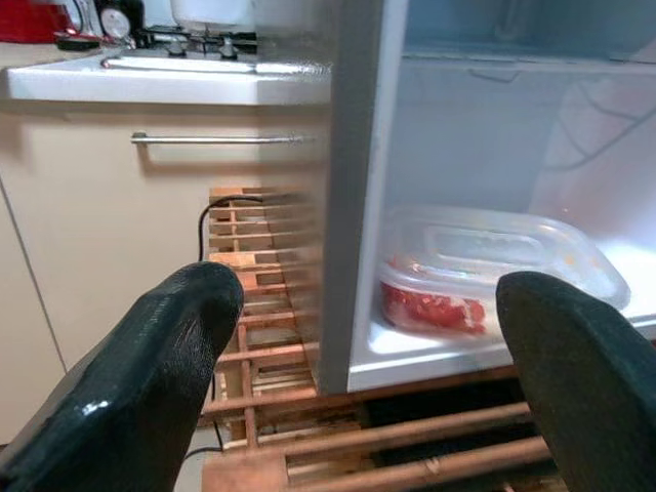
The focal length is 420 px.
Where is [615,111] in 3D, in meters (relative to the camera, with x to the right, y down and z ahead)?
(0.308, -0.146, 0.446)

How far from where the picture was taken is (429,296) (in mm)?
311

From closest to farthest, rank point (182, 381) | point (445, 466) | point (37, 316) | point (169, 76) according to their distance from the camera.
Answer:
point (182, 381) < point (445, 466) < point (169, 76) < point (37, 316)

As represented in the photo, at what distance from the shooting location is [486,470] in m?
0.28

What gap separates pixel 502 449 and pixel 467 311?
3.89 inches

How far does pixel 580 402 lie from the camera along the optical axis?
0.229 ft

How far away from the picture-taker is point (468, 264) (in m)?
0.34

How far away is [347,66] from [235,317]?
140mm

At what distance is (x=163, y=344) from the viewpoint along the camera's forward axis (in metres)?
0.07

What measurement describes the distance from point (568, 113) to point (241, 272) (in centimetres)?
40.3

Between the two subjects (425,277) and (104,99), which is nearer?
(425,277)

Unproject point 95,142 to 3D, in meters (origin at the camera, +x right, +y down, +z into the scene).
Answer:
(-0.338, -0.147, 0.587)

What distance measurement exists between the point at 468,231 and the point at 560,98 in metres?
0.20

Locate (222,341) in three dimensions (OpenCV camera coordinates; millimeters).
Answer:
(-25, 22, 94)

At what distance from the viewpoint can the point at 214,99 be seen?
58.6cm

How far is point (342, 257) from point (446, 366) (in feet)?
0.46

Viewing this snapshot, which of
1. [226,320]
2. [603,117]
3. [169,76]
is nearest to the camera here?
[226,320]

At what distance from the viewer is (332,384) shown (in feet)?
0.98

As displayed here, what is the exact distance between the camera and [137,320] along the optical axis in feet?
0.23

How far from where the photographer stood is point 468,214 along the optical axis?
38.8 cm

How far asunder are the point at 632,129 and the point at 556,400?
19.03 inches

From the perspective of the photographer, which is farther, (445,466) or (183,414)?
(445,466)

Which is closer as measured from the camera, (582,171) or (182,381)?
(182,381)
